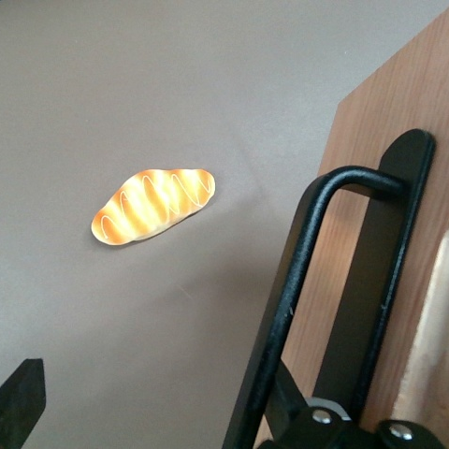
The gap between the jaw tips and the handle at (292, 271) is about 7.7 cm.
